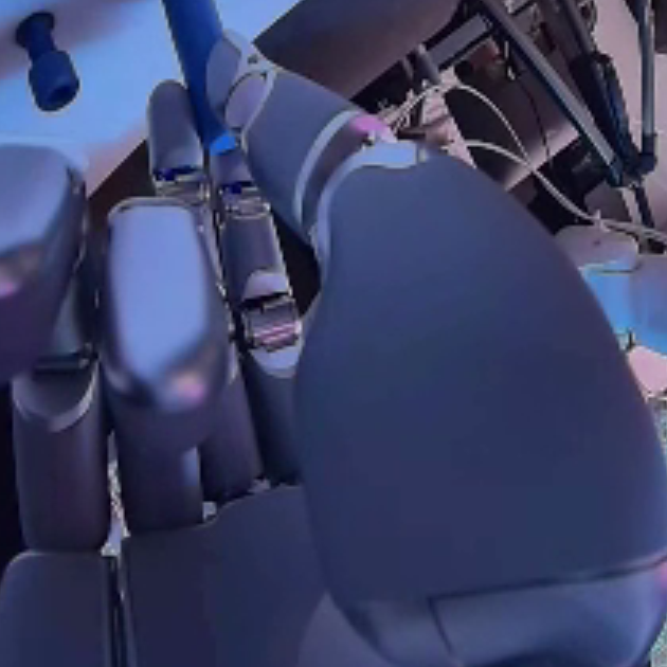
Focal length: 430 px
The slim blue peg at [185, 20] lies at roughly 0.11 meters from the camera.
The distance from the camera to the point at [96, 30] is 0.11 meters.
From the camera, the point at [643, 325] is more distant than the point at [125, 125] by 0.20 meters.
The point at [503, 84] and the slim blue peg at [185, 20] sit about 1.54 meters from each other.
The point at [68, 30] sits 0.10 meters from the camera.
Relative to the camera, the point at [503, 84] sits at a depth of 1.35 meters.
